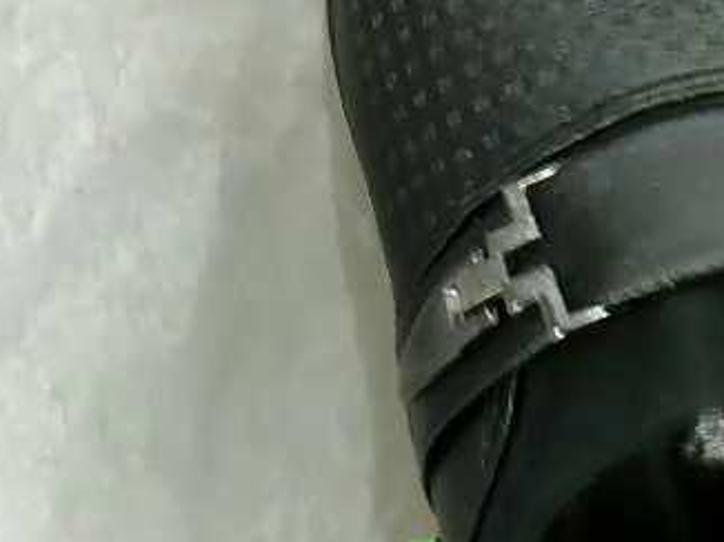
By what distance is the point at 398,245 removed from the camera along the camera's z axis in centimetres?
13.0

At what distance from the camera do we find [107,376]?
0.13m

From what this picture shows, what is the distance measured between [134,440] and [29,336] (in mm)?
27

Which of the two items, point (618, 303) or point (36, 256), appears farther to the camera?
point (36, 256)

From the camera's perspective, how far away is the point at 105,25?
0.13 meters

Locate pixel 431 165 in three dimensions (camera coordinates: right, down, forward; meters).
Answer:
(0.011, -0.016, 0.122)

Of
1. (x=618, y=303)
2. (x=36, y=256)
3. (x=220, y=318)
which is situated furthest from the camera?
(x=220, y=318)

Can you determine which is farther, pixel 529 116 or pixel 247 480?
pixel 247 480

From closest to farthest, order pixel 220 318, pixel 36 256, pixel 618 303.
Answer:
pixel 618 303
pixel 36 256
pixel 220 318

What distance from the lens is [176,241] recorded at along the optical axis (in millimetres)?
141

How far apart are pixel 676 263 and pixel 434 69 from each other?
0.05 meters

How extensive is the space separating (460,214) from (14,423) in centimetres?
7.8

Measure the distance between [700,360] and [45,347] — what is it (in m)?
0.10

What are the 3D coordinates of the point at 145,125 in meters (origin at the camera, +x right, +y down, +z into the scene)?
(-0.037, -0.026, 0.137)

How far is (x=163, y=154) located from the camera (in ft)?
0.46

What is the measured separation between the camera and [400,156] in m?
0.13

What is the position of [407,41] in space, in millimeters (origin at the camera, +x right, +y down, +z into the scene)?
(7, -37, 126)

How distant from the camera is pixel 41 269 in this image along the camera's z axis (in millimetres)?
124

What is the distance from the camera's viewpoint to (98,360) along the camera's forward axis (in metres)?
0.13

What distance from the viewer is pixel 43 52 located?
0.12 m

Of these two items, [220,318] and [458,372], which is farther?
[220,318]
